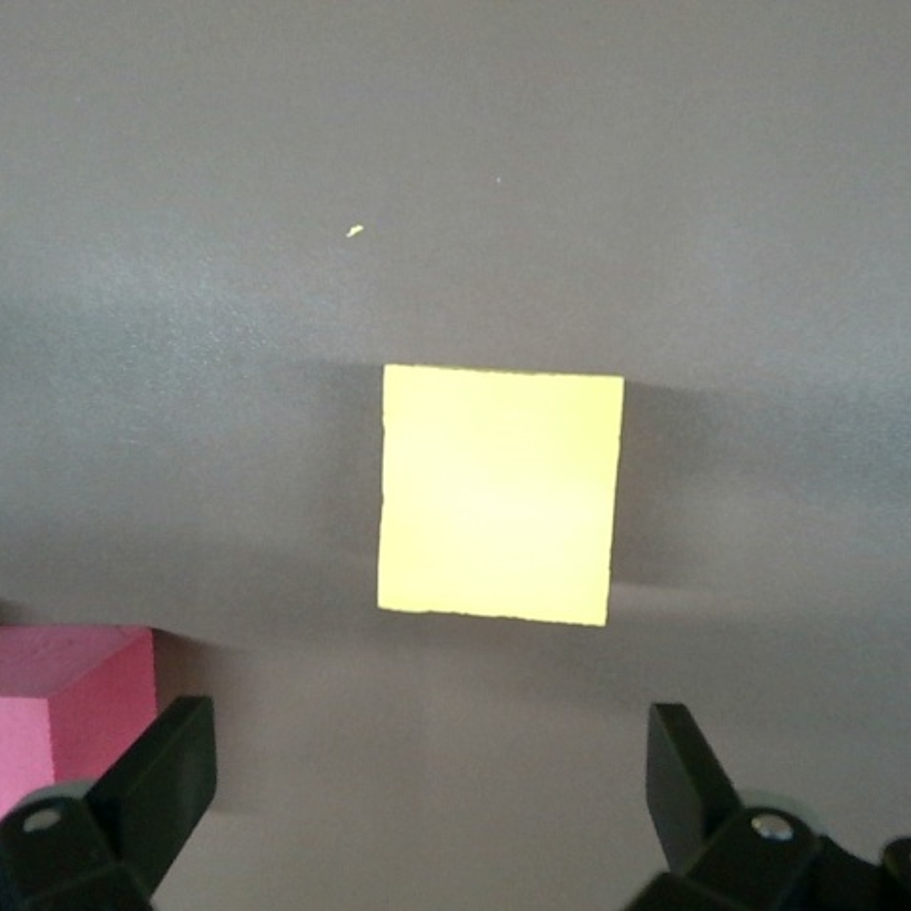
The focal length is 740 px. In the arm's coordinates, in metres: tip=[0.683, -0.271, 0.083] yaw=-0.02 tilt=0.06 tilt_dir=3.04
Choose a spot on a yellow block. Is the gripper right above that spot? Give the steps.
Yellow block: at (501, 494)
Spot straight below the gripper: (464, 623)
Error right in the image ≈ 0.015 m
Error up in the image ≈ 0.052 m
Image right, in the arm's axes = (cos(yaw), sin(yaw)) = (cos(-0.02), sin(-0.02)) = (1.000, -0.020)
Image up, in the arm's axes = (-sin(yaw), cos(yaw)) = (0.020, 1.000)
Move = error right * image right + error up * image up = 0.015 * (1.000, -0.020) + 0.052 * (0.020, 1.000) = (0.016, 0.052) m
New position = tip + move = (0.683, -0.271) + (0.016, 0.052) = (0.699, -0.219) m
Distance to move = sqrt(0.016^2 + 0.052^2) = 0.054 m
Lined up (within 0.02 m)? 0.054 >= 0.02, so no
